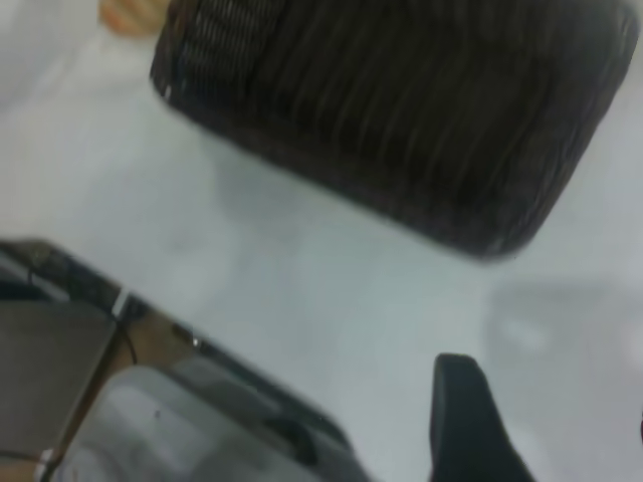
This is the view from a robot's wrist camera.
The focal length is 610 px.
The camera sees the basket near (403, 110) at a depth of 48.8 centimeters.
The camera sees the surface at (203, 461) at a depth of 83.1 centimeters.
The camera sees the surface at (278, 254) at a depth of 52.1 centimeters.
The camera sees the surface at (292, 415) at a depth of 102.0 centimeters.
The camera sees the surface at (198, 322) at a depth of 53.3 centimeters.
